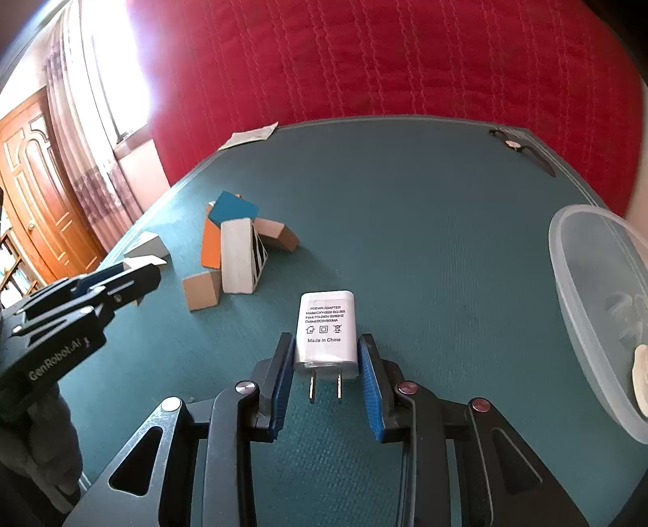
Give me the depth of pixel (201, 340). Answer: Approximately 16.6 cm.
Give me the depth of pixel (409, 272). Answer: Approximately 17.3 cm.
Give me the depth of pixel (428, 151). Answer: Approximately 30.8 cm.
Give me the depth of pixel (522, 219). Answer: Approximately 18.6 cm.
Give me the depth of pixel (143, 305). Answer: Approximately 20.6 cm.
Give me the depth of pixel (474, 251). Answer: Approximately 17.3 cm.
